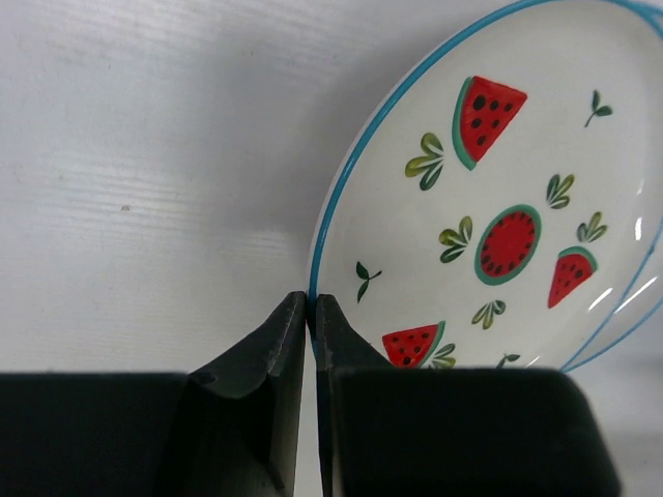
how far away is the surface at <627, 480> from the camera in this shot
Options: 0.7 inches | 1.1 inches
1.1 inches
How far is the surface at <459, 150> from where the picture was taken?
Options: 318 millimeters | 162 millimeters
162 millimeters
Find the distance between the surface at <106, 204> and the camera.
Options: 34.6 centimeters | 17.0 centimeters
17.0 centimeters
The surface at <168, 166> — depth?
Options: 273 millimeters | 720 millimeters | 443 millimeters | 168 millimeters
168 millimeters
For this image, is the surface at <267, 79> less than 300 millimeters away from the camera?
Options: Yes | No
Yes
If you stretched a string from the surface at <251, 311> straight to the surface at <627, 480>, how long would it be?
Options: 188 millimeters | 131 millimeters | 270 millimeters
188 millimeters
